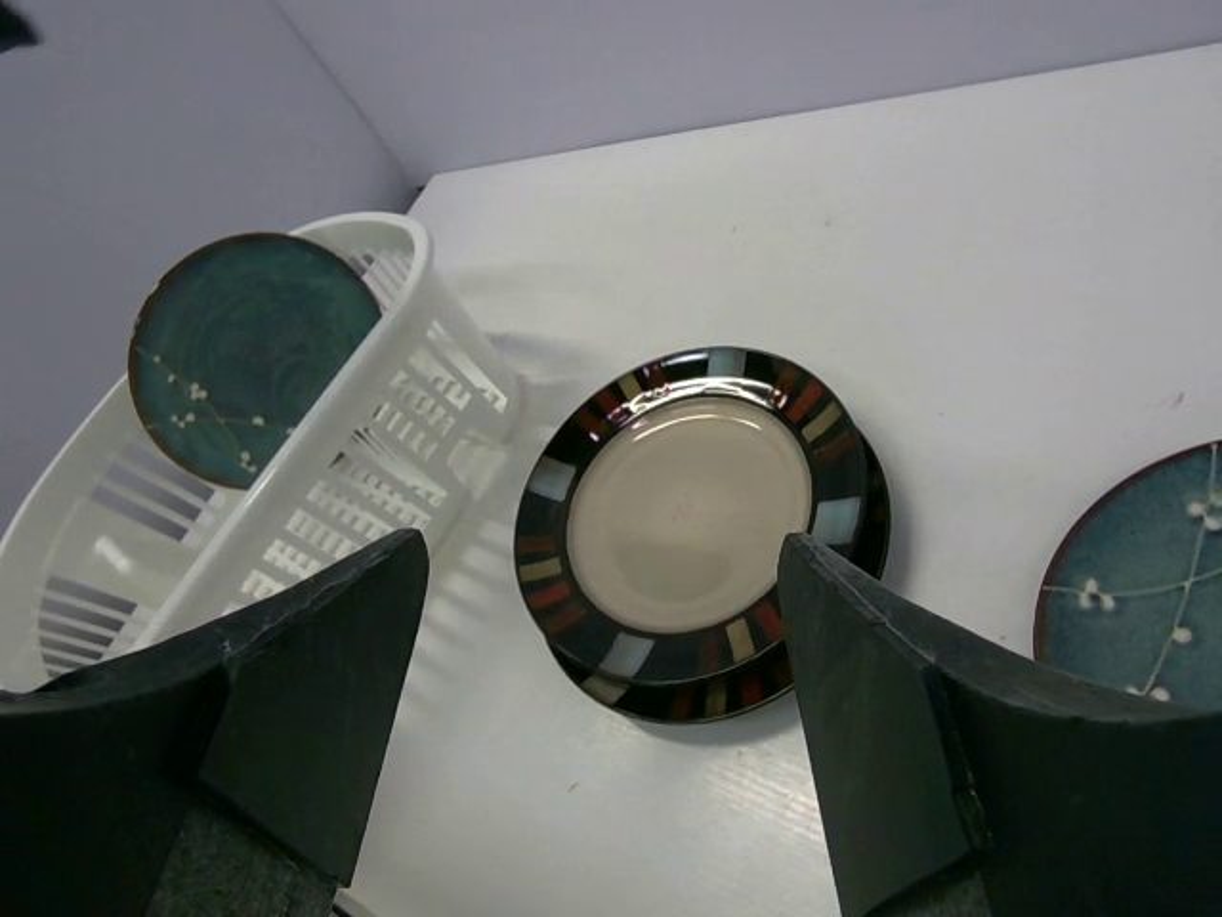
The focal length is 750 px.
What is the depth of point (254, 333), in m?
0.585
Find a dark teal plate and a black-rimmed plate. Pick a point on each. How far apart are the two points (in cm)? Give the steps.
Dark teal plate: pixel (252, 323), depth ≈ 58.2 cm
Black-rimmed plate: pixel (663, 497), depth ≈ 48.0 cm
Difference across the image ≈ 34.1 cm
Depth difference = 58.2 - 48.0 = 10.2 cm
Total distance = sqrt(difference across the image^2 + depth difference^2) = sqrt(34.1^2 + 10.2^2) = 35.6 cm
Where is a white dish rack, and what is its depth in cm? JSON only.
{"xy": [125, 553], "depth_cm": 60.8}
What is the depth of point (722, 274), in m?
0.597
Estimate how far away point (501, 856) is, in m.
0.417
